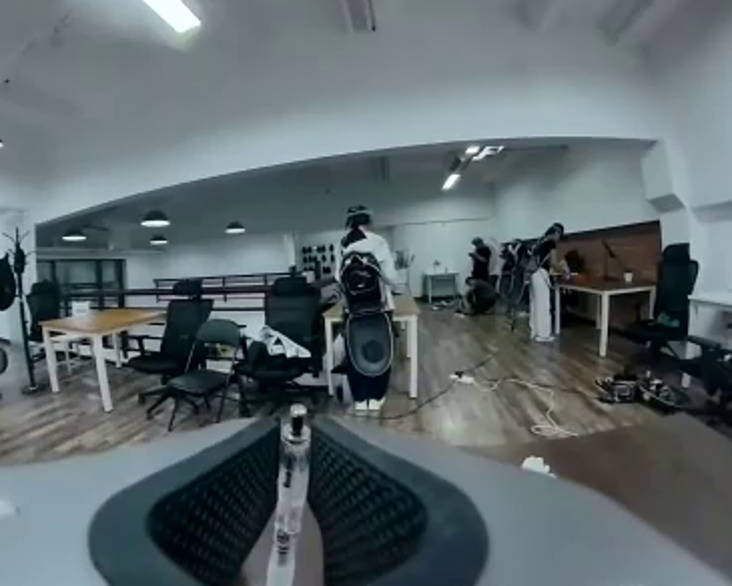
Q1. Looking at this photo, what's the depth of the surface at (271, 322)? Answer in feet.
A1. 8.8 ft

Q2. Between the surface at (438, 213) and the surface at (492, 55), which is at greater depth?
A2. the surface at (438, 213)

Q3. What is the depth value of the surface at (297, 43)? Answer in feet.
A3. 8.4 ft

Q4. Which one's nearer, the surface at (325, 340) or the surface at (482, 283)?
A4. the surface at (325, 340)

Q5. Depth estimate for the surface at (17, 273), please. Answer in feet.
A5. 6.5 ft

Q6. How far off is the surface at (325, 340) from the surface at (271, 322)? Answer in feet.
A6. 1.8 ft

